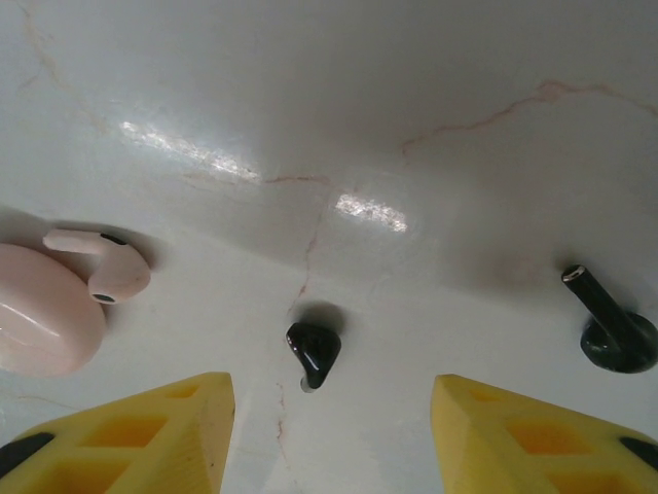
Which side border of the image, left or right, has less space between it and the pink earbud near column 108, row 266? left
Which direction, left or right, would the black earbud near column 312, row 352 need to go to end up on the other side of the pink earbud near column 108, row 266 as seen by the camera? left
